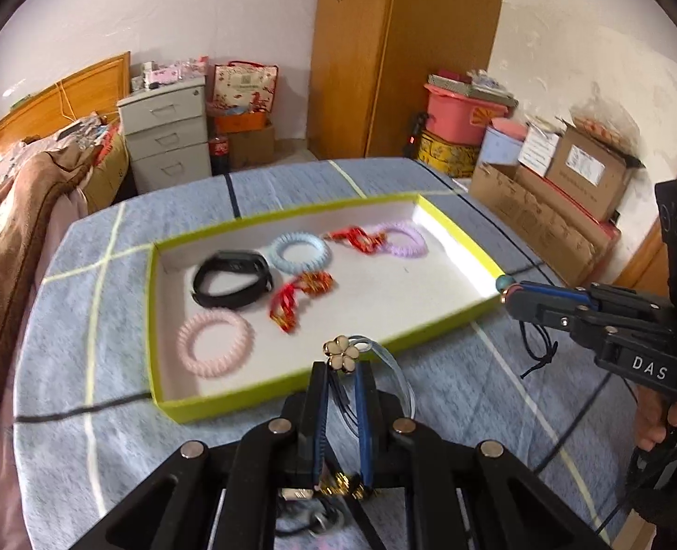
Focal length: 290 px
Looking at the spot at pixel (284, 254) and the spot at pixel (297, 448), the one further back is the spot at pixel (284, 254).
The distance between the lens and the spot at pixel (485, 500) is 4.6 cm.
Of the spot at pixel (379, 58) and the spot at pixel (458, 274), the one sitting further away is the spot at pixel (379, 58).
